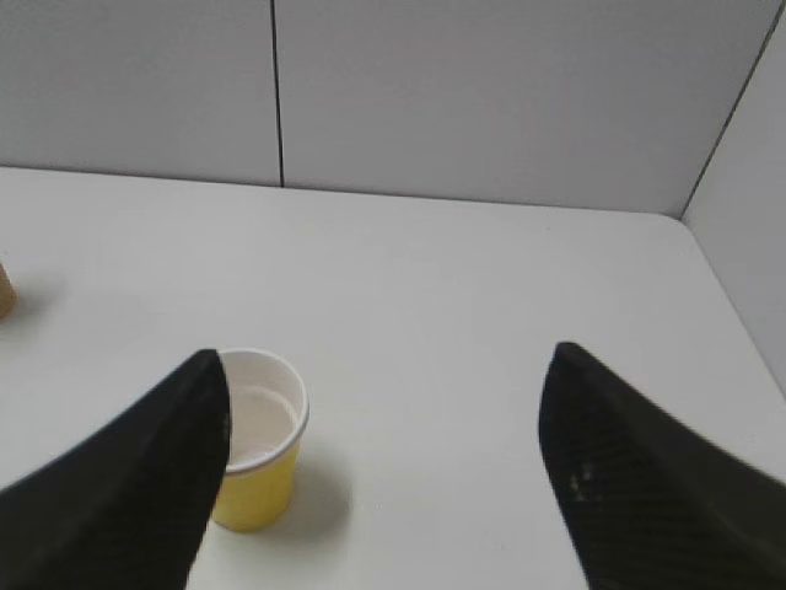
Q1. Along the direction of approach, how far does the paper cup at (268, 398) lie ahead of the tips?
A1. That'd be 16.4 cm.

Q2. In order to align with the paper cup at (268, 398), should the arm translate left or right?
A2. My answer: left.

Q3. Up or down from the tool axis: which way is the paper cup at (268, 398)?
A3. It's down in the gripper's frame.

